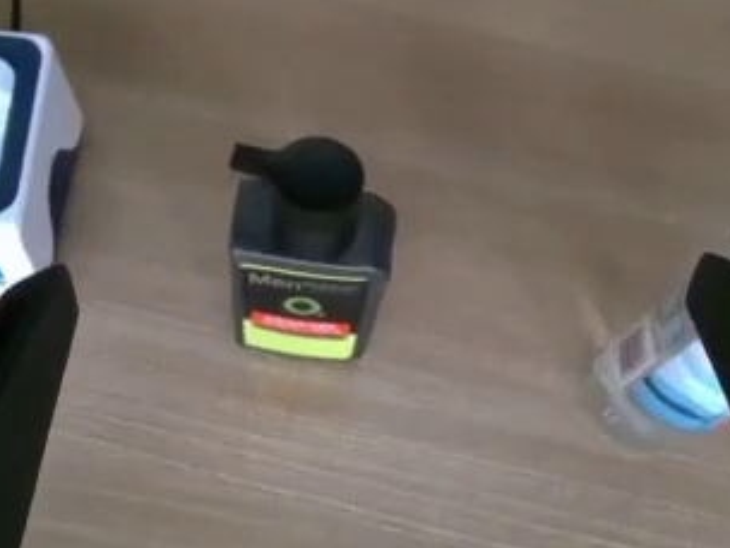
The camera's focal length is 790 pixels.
Query: how wide the black bottle is?
Result: 6.4 cm
Query: Depth to the black bottle, please.
Result: 29.5 cm
Query: i need the depth for the label at x=306, y=306
Result: 33.5 cm
